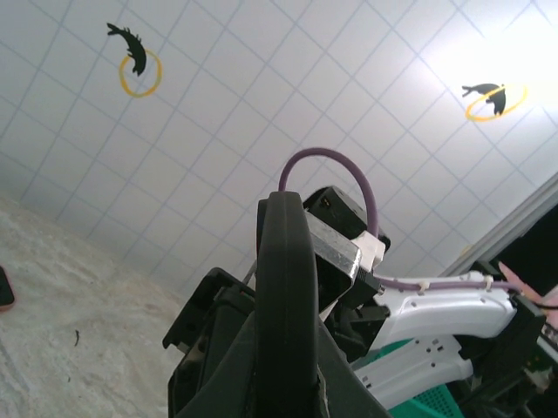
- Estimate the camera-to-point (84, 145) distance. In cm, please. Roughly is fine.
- 61 centimetres
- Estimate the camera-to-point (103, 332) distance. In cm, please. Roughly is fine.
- 50 centimetres
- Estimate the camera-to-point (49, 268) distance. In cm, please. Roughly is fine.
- 52 centimetres
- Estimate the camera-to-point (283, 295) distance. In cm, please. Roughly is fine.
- 7 centimetres
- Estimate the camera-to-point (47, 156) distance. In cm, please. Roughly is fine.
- 62 centimetres
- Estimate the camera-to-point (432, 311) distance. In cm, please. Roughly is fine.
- 34 centimetres
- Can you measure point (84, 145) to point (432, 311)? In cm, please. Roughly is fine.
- 61 centimetres
